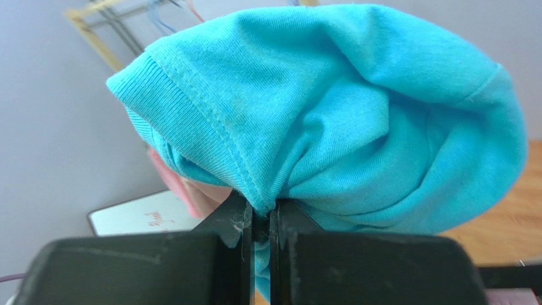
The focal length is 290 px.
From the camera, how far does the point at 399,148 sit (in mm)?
115

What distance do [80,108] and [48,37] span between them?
18.7 cm

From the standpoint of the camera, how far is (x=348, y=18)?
105mm

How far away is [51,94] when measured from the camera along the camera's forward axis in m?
0.731

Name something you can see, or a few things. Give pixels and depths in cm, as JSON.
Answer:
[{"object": "t-shirt", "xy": [333, 115], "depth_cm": 11.1}]

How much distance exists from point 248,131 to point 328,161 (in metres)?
0.031

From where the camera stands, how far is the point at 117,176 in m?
0.886

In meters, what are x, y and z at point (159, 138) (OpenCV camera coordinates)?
(-0.041, -0.005, 0.106)

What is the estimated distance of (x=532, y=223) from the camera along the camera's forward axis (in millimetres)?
546

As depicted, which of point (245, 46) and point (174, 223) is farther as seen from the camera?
point (174, 223)

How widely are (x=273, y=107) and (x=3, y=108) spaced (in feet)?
2.755

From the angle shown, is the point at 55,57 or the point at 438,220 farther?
the point at 55,57

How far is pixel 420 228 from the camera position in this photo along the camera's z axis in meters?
0.128

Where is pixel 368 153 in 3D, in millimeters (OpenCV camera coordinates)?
(38, 0, 114)

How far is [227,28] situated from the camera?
100 millimetres

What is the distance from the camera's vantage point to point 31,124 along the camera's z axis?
70.3cm

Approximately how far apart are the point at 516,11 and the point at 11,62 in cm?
103.3

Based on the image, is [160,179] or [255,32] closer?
[255,32]
